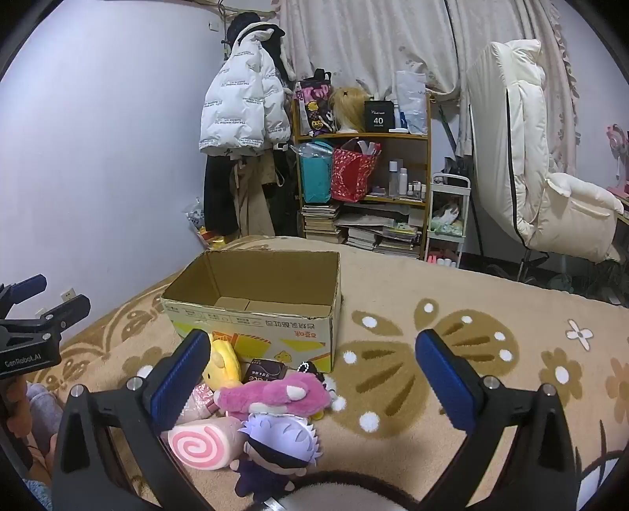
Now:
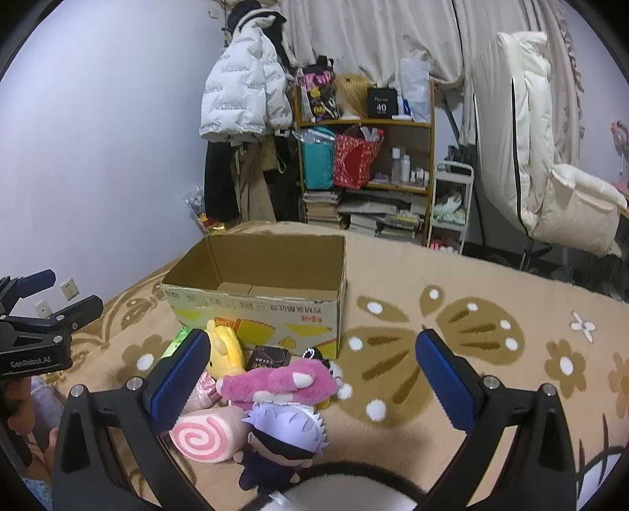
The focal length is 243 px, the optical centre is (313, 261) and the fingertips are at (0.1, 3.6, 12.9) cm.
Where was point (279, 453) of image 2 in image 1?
[274, 461]
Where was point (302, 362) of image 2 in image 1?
[296, 375]
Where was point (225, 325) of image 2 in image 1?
[222, 339]
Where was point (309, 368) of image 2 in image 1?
[302, 382]
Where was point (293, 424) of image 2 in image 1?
[287, 434]
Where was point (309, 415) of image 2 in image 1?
[302, 426]
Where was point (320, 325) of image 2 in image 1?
[314, 340]
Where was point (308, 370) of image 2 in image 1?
[301, 383]
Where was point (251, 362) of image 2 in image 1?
[248, 375]
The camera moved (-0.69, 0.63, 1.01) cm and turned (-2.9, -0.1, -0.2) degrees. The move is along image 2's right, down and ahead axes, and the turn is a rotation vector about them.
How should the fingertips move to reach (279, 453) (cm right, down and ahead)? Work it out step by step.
In image 1: (274, 461)
Lens distortion: too large to triangulate
Estimated depth ~ 16.9 cm
Right of the camera ~ -3.1 cm
Down from the camera ~ 17.5 cm
Offset = (right, down, depth) - fingertips = (-3.1, 17.5, 16.9) - (0.1, 3.6, 12.9) = (-3.2, 13.9, 4.0) cm
Would closing now pinch that exact spot? no
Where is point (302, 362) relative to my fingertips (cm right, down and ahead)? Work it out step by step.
In image 1: (296, 375)
Lens distortion: small
With the camera's turn undone = (296, 375) rotated by (2.9, 0.1, 0.2) degrees = (296, 360)
Parallax in x = 296 - 302 = -6 px, too small to triangulate
Estimated depth ~ 23.1 cm
Right of the camera ~ -1.1 cm
Down from the camera ~ 10.2 cm
Offset = (right, down, depth) - fingertips = (-1.1, 10.2, 23.1) - (0.1, 3.6, 12.9) = (-1.2, 6.6, 10.2) cm
Would closing now pinch that exact spot? no
